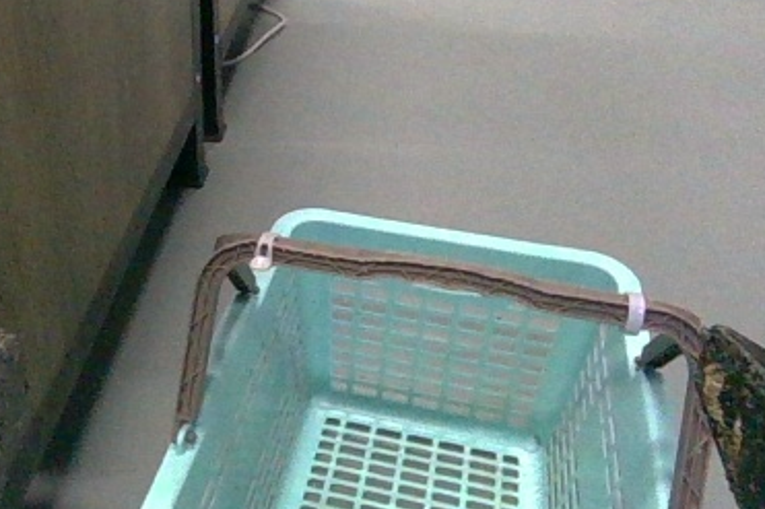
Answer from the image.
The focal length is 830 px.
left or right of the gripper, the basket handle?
Left.
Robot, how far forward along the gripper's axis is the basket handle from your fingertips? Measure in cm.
30.4 cm.
